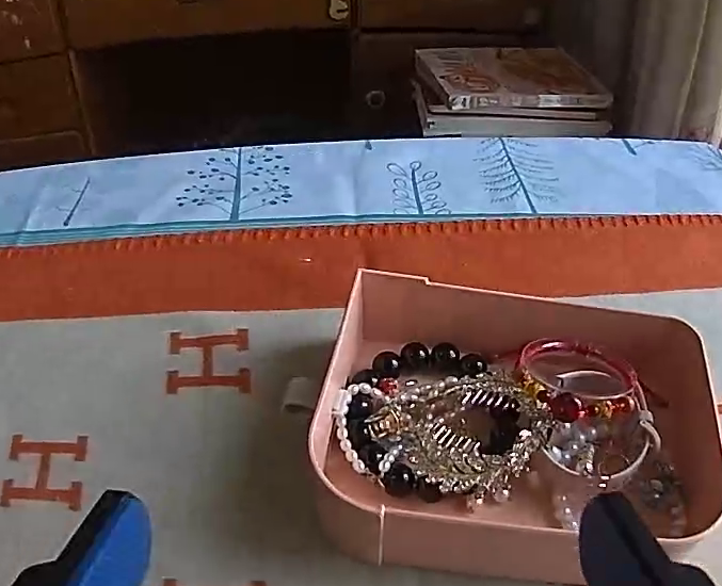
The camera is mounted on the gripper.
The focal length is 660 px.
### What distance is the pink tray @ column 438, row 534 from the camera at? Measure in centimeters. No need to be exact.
Around 23 centimeters.

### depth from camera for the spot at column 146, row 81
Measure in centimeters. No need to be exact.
115 centimeters.

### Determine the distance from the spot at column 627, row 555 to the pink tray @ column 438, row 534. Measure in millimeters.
My estimate is 150 millimeters.

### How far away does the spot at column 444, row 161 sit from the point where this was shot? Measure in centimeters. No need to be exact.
Depth: 50 centimeters.

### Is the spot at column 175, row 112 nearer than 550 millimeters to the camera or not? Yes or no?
no

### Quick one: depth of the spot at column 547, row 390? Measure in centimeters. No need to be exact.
Close to 28 centimeters.

